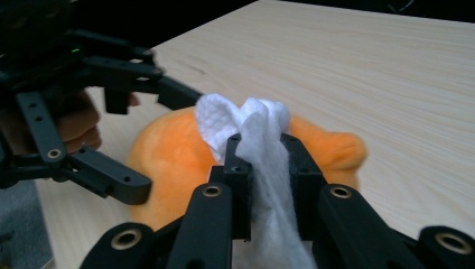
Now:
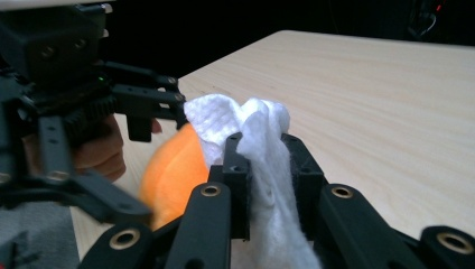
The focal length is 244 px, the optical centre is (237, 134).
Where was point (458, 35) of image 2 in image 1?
[434, 13]
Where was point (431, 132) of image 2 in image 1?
[405, 101]
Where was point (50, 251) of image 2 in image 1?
[24, 231]
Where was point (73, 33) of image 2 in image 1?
moved
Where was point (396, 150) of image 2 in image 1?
[370, 118]
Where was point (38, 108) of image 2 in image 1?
moved
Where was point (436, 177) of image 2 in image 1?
[406, 143]
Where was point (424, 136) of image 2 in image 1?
[397, 104]
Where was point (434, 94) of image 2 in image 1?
[409, 65]
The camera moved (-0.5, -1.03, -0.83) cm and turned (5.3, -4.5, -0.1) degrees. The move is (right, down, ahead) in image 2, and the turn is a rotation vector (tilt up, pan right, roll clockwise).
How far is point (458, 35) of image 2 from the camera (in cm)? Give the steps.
Match in image 1: (434, 13)
Lens distortion: small
Corrected for the turn = (434, 13) rotated by (-5.3, 4.5, 0.1) degrees = (459, 33)
Parallax in y = 33 − 35 = -2 px, too small to triangulate
Estimated depth ≈ 142.7 cm
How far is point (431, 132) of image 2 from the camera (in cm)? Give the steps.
Match in image 1: (405, 101)
Lens distortion: small
Corrected for the turn = (405, 101) rotated by (-5.3, 4.5, 0.1) degrees = (433, 123)
Parallax in y = 123 − 132 = -9 px, too small to triangulate
Estimated depth ≈ 26.6 cm
